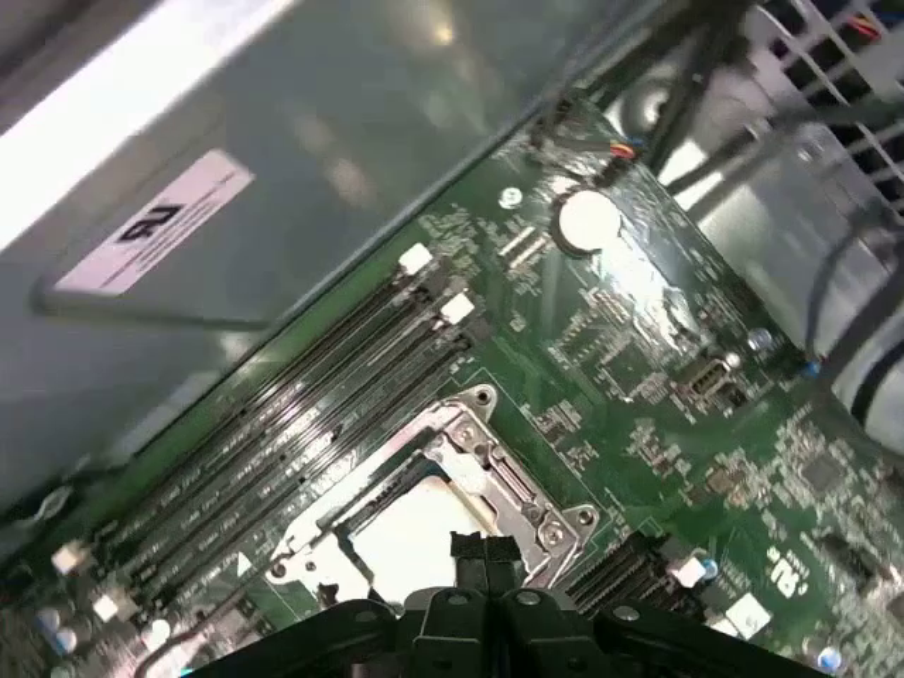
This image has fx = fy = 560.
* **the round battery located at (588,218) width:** 0.9 inches.
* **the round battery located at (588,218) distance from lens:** 7.5 inches.
